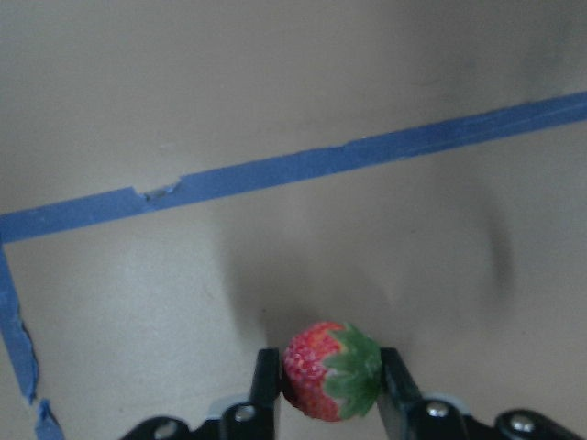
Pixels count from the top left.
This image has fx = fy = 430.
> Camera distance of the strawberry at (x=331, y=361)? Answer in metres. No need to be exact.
0.13 metres.
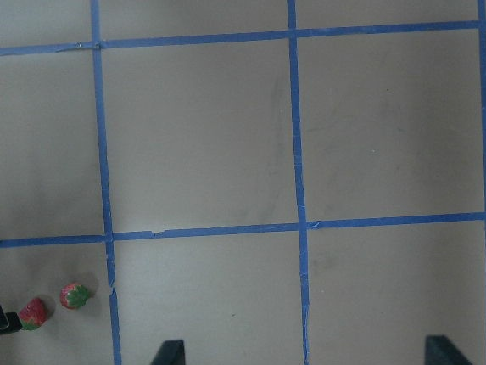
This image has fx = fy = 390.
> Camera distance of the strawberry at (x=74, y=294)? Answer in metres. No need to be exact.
0.47 metres.
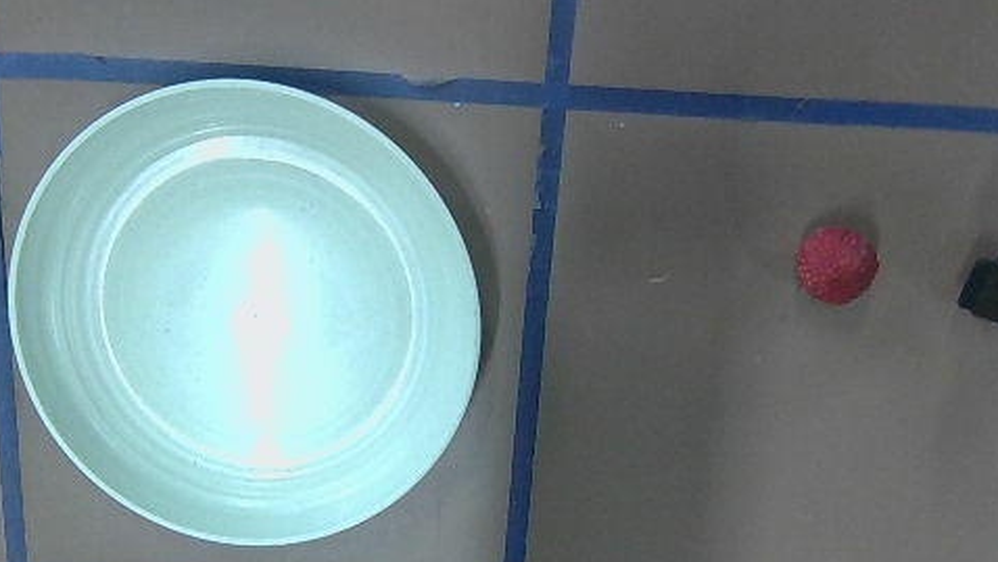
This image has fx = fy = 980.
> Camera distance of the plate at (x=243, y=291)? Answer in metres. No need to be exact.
0.42 metres.
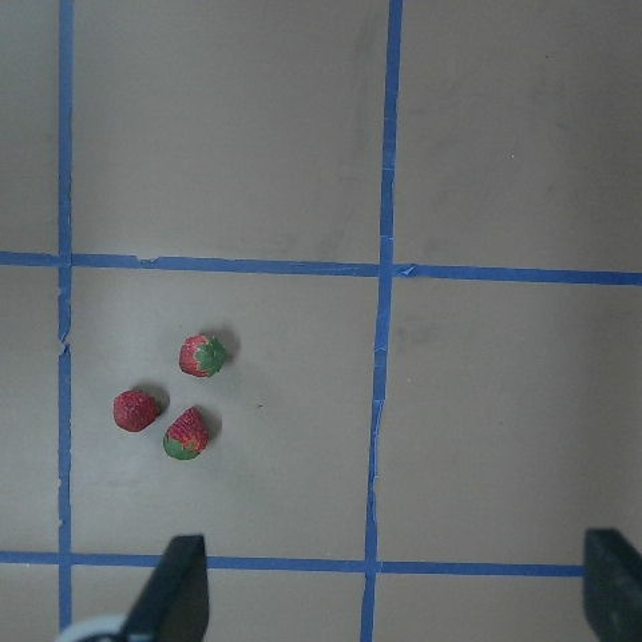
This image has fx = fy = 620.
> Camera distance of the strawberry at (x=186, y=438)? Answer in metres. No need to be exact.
0.45 metres.
